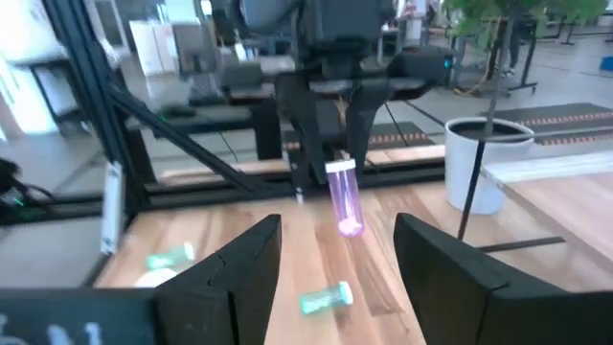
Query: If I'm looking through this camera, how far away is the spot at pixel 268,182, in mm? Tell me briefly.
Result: Seen from the camera, the spot at pixel 268,182 lies at a depth of 647 millimetres.
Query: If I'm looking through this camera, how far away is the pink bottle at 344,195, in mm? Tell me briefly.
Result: Seen from the camera, the pink bottle at 344,195 lies at a depth of 257 millimetres.
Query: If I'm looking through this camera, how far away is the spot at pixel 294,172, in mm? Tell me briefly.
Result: Seen from the camera, the spot at pixel 294,172 lies at a depth of 651 millimetres.
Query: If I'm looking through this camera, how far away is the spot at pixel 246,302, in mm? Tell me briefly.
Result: Seen from the camera, the spot at pixel 246,302 lies at a depth of 65 millimetres.
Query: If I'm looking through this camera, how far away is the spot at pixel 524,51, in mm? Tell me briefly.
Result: Seen from the camera, the spot at pixel 524,51 lies at a depth of 4327 millimetres.
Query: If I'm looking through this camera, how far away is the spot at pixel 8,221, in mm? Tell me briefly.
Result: Seen from the camera, the spot at pixel 8,221 lies at a depth of 557 millimetres.
